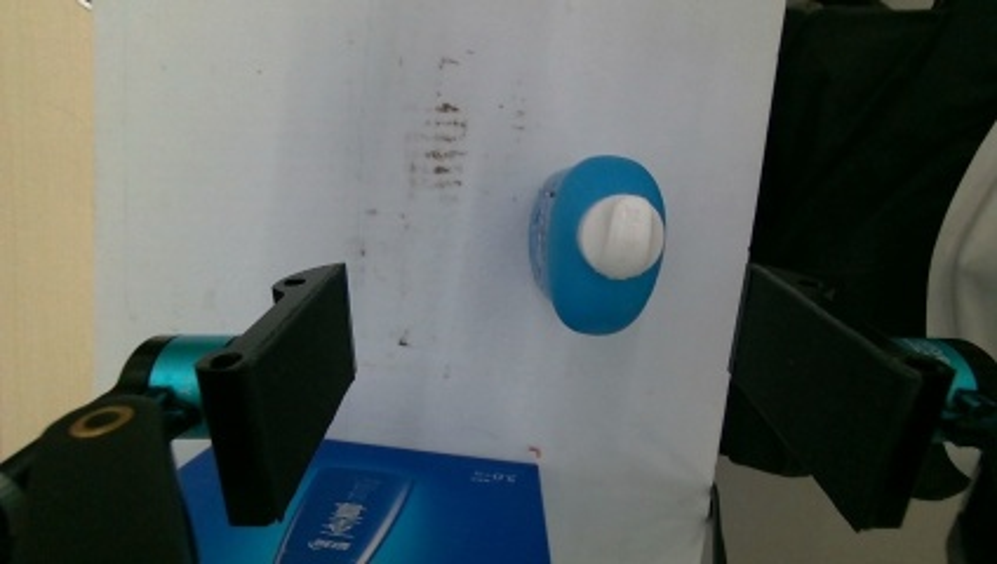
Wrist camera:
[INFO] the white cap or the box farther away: box
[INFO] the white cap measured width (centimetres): 3
